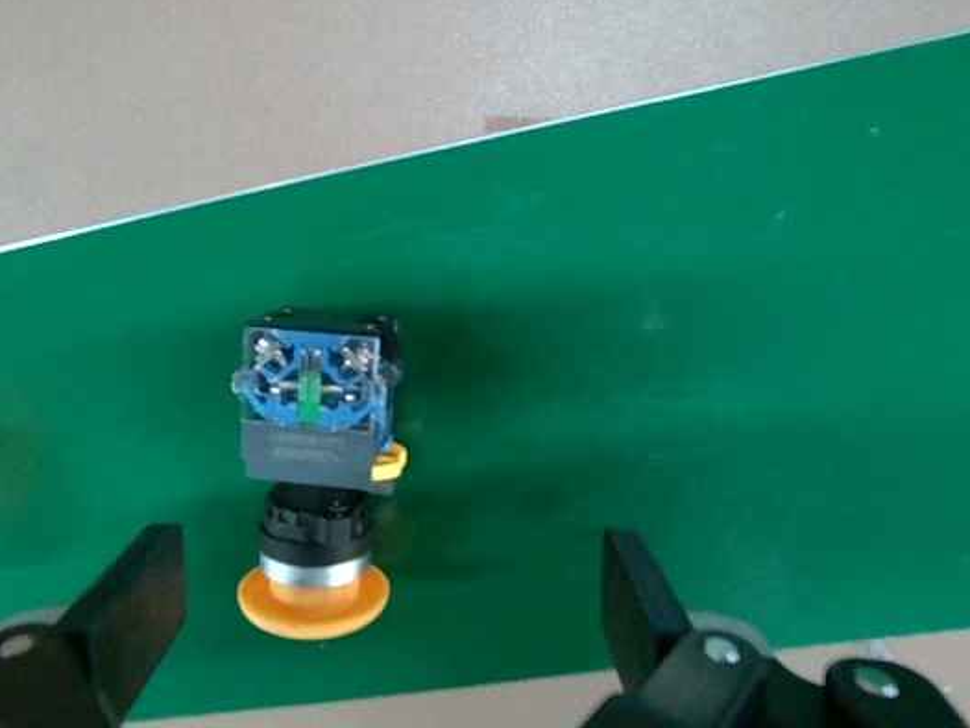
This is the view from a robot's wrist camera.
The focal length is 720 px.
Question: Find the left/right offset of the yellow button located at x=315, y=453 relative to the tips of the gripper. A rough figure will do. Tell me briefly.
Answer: 19mm left or so.

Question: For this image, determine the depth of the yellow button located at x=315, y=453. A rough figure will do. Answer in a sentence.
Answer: The yellow button located at x=315, y=453 sits about 164mm away.

